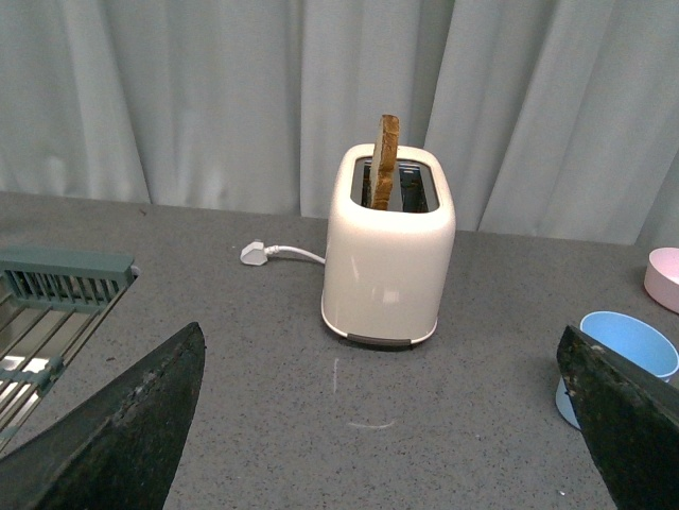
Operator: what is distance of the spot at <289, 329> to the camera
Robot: 50.1 cm
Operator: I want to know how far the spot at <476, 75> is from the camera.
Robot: 57.9 cm
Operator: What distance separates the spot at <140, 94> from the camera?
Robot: 65.1 cm
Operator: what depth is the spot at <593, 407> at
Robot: 8.6 cm
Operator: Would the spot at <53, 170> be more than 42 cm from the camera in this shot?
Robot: yep
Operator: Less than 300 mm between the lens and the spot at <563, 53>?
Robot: nope
